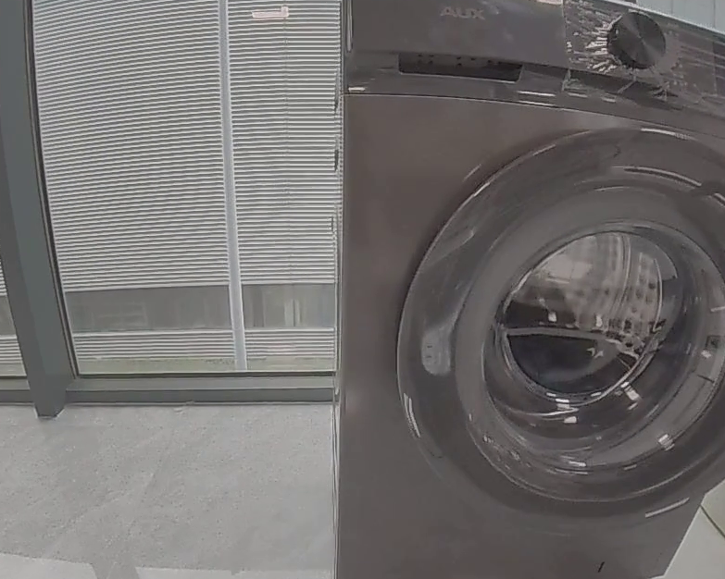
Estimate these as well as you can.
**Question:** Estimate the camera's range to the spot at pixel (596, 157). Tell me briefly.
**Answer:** The spot at pixel (596, 157) sits about 48.4 cm away.

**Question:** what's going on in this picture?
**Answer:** a dark front-loading washing machine stands on a pale grey floor next to a big window, with a ribbed wall visible outside.

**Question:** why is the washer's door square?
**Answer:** the washer's door is actually round, not square.

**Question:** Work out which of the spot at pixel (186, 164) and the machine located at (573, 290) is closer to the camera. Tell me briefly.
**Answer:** The machine located at (573, 290) is in front.

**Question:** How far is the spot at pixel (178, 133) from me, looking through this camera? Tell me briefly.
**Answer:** About 114.2 cm from the camera.

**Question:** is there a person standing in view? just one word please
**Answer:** no

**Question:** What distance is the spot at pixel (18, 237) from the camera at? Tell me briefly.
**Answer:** About 102.1 cm.

